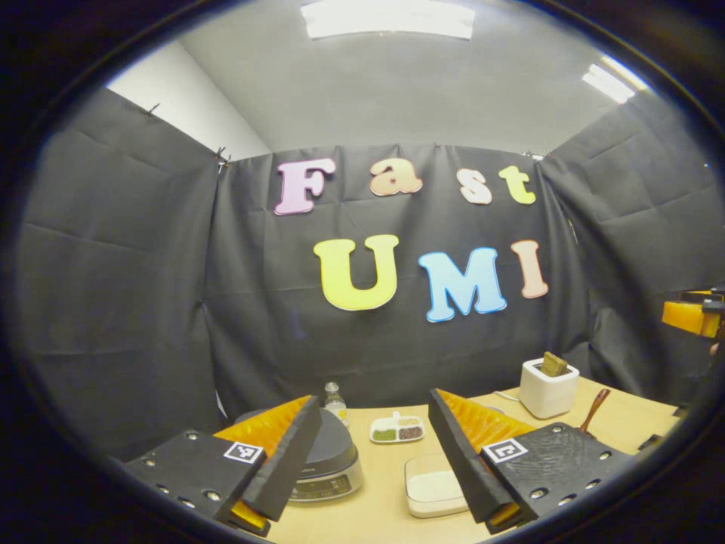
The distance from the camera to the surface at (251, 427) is 10cm.
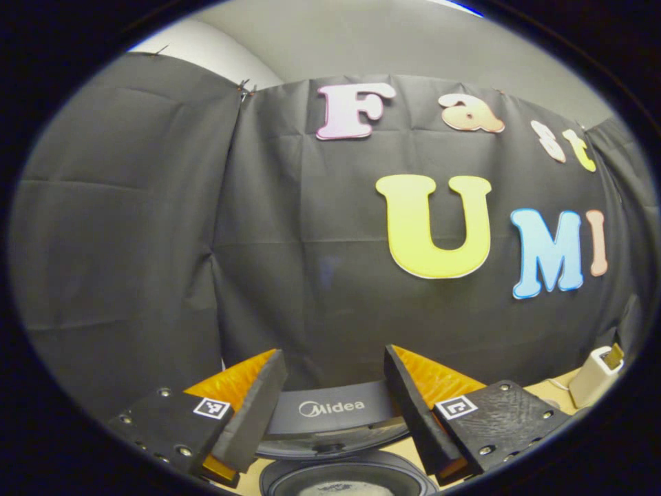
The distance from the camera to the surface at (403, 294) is 56cm.
